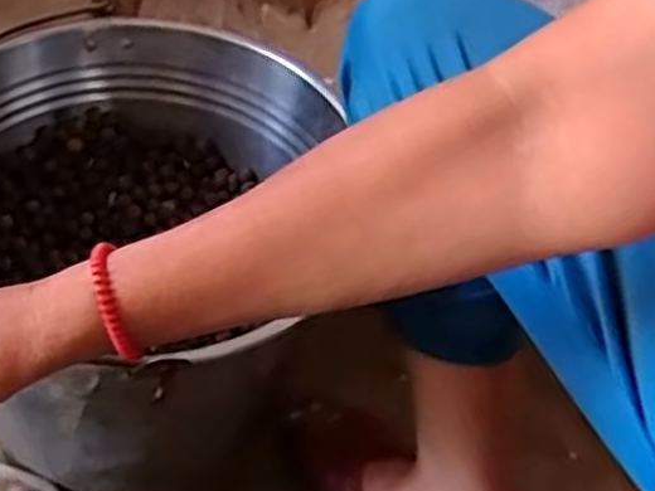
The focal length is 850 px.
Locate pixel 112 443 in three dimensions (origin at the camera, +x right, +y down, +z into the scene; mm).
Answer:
(-137, 125, 541)

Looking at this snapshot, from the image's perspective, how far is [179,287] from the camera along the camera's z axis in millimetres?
348

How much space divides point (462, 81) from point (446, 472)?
1.240 ft

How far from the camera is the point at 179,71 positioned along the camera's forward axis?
68.6 centimetres

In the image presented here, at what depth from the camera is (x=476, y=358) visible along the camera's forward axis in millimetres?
602

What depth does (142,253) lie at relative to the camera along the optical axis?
35.2 centimetres

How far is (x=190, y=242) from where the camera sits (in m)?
0.349

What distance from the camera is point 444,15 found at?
1.719ft

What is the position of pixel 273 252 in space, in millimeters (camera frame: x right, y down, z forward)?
(-23, 2, 343)

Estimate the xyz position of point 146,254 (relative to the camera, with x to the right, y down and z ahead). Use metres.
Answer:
(-0.076, 0.004, 0.351)

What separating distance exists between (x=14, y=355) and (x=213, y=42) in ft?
1.254

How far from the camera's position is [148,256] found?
0.351 metres

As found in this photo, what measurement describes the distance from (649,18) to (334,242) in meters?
0.132

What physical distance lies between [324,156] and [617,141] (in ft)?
0.347

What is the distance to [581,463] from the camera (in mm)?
819

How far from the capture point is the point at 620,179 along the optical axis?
31.0 cm
